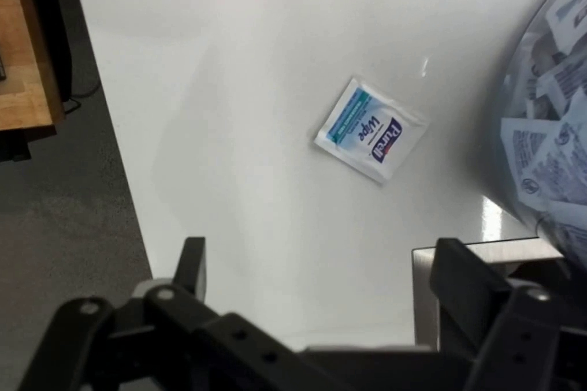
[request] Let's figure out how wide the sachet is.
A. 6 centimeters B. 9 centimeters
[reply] A. 6 centimeters
